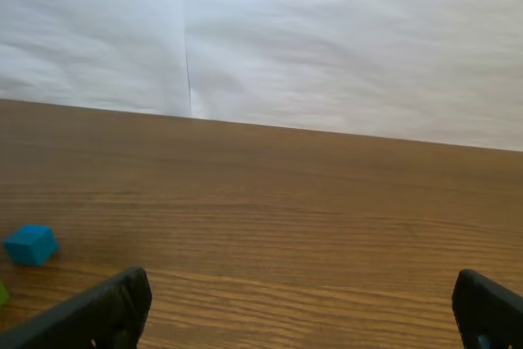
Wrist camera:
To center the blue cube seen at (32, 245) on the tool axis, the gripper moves 25.1 centimetres to the left and 11.9 centimetres down.
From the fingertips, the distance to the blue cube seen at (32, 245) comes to 31.5 centimetres.
